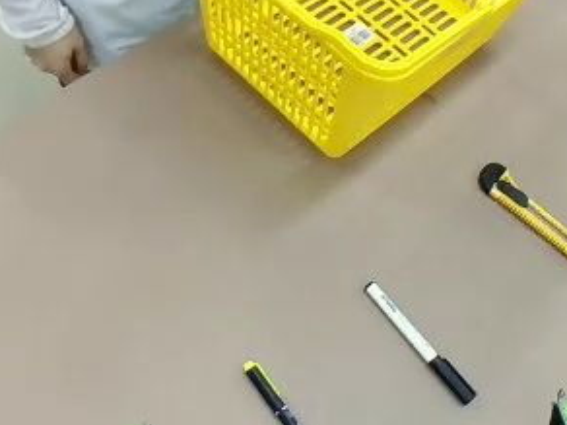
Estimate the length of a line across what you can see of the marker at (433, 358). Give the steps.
True size: about 13.7 cm
Opposite edges: (367, 284), (471, 400)
Apparent size = sqrt((471 - 367)^2 + (400 - 284)^2) = 156 px
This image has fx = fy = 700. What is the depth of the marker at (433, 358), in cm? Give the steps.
Depth = focal length * true size / apparent size = 700 * 13.7 / 156 = 61.5 cm
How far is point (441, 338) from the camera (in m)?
0.612
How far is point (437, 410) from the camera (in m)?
0.581
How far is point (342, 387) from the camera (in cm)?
57.6
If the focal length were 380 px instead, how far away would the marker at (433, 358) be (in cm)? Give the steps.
Depth = focal length * true size / apparent size = 380 * 13.7 / 156 = 33.4 cm
